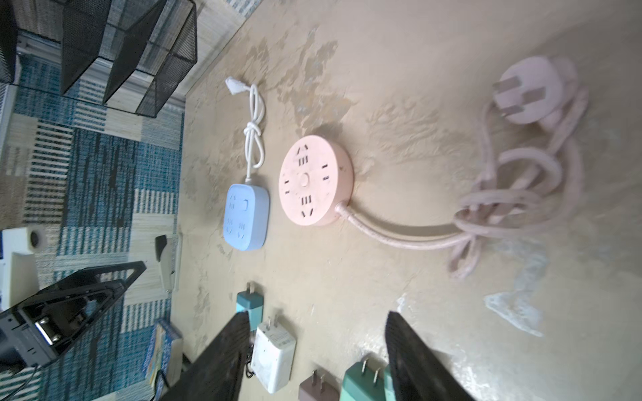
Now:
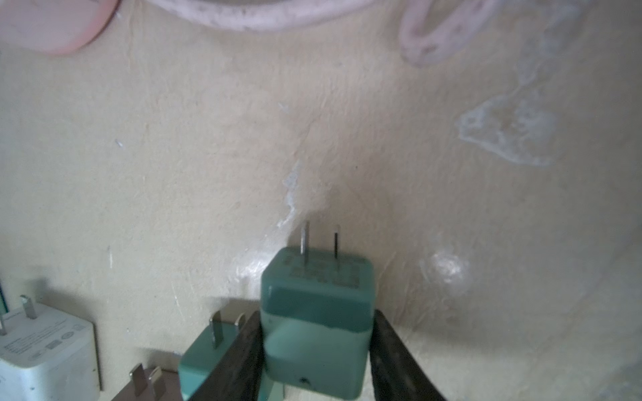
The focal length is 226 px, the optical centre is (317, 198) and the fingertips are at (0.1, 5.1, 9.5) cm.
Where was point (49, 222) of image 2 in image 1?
[292, 284]
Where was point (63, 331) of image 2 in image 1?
[286, 338]
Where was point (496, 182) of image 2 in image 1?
[510, 336]
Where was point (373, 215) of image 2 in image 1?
[442, 332]
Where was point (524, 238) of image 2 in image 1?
[533, 376]
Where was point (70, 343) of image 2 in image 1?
[289, 345]
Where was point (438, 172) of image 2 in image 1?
[476, 320]
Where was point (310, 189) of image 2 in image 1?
[409, 308]
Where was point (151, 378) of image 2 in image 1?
[321, 378]
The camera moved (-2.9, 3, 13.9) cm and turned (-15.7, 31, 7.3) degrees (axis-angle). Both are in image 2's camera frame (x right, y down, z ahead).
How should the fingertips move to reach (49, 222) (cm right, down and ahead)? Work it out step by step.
Same point in image 1: (292, 284)
Lens distortion: small
With the camera's turn undone = (292, 284) rotated by (15.7, -31, -7.3) degrees = (163, 240)
Disparity in x = 163 − 49 = 114 px
Pixels from centre = 163 − 317 = -154 px
Depth = (focal length × move right − pixels from centre × move ahead) ÷ disparity = (226 × (-2.9) − (-154) × 13.9) ÷ 114 = (-655.4 − (-2140.6)) ÷ 114 = 1485.2 ÷ 114 = 13.0 cm
Right of the camera = (x − centre x) × depth ÷ focal length = (49 − 317) × 13.0 ÷ 226 = -15.4 cm
Down from the camera = (y − centre y) × depth ÷ focal length = (222 − 198) × 13.0 ÷ 226 = 1.4 cm
Offset = (right, down, depth) − fingertips = (-15.4, 1.4, 13.0) − (0.1, 5.1, 9.5) = (-15.5, -3.7, 3.5) cm
Between the fingers? no
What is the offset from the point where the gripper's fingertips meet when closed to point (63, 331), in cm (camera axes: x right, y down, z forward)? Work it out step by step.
Same point in image 1: (286, 338)
Lens distortion: small
With the camera's turn undone = (286, 338) rotated by (15.7, -31, -7.3) degrees = (169, 294)
Disparity in x = 169 − 63 = 106 px
Pixels from centre = 169 − 317 = -148 px
Depth = (focal length × move right − pixels from centre × move ahead) ÷ disparity = (226 × (-2.9) − (-148) × 13.9) ÷ 106 = (-655.4 − (-2057.2)) ÷ 106 = 1401.8 ÷ 106 = 13.2 cm
Right of the camera ≈ -14.9 cm
Down from the camera ≈ 7.3 cm
Offset = (right, down, depth) − fingertips = (-14.9, 7.3, 13.2) − (0.1, 5.1, 9.5) = (-15.0, 2.2, 3.7) cm
Between the fingers? no
